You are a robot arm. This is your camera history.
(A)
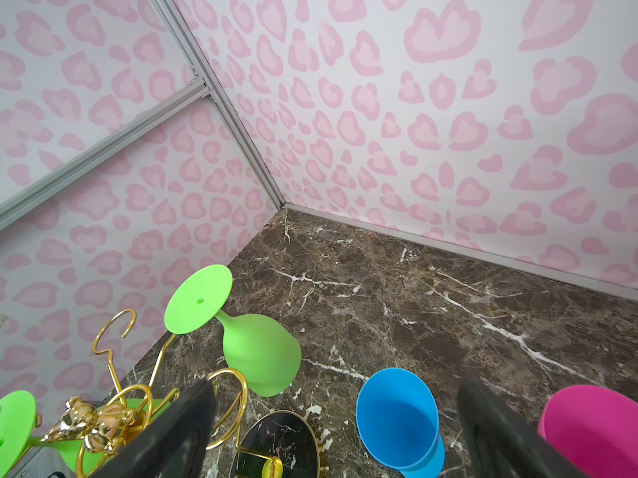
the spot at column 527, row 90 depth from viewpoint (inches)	12.9
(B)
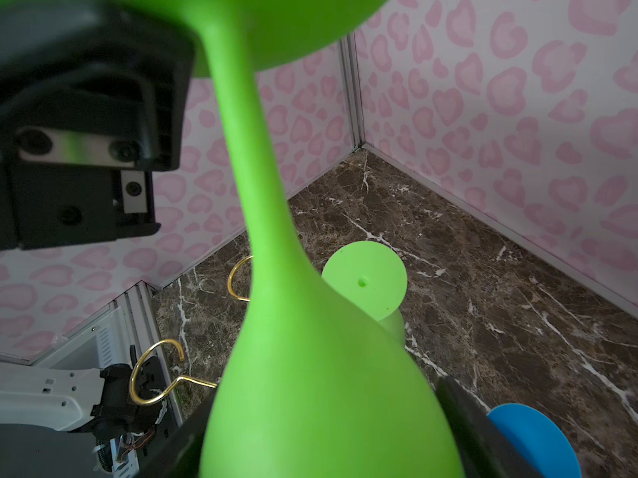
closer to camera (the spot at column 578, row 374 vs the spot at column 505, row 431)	spot at column 505, row 431
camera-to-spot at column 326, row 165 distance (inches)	34.4
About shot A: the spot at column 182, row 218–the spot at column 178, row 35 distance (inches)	16.5
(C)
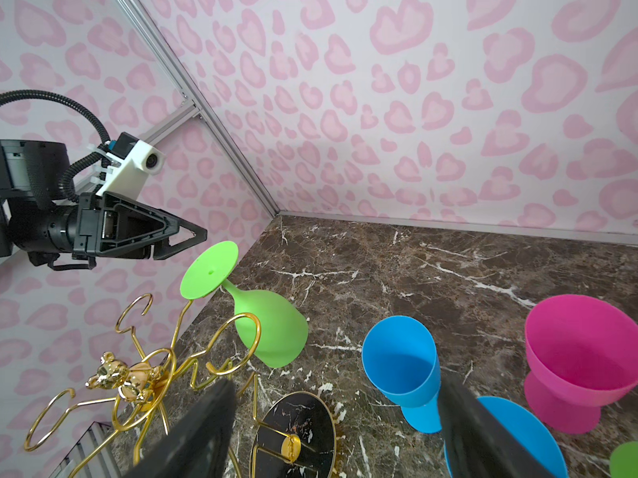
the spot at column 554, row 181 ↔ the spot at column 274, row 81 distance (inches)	22.9
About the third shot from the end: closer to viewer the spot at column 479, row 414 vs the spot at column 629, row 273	spot at column 479, row 414
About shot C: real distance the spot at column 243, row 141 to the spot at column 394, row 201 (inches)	19.2
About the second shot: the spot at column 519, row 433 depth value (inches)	2.6
